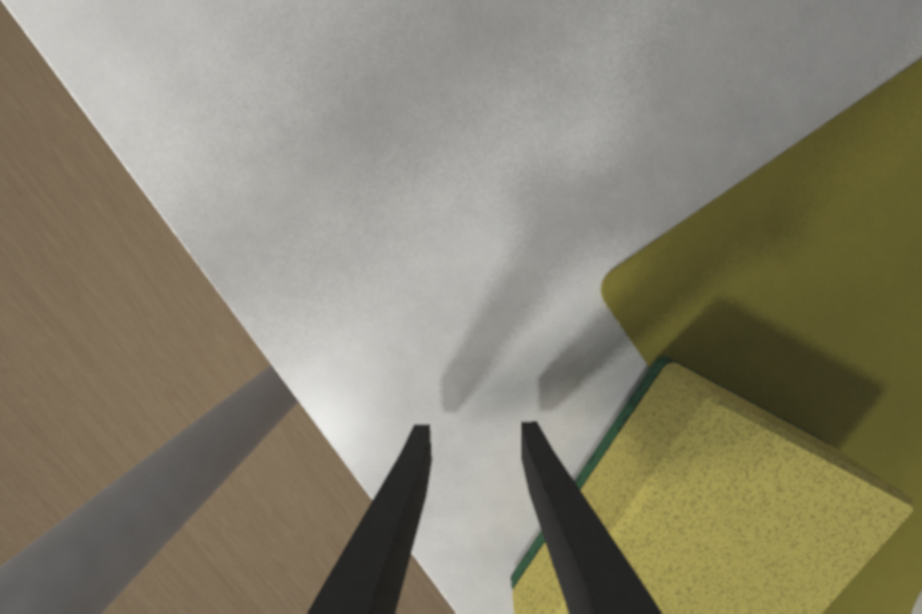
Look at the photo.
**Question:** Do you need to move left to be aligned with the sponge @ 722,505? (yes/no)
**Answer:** No

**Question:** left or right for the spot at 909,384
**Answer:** The answer is right.

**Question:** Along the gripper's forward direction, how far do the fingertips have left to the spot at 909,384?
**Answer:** 0.010 m in the pointing direction.

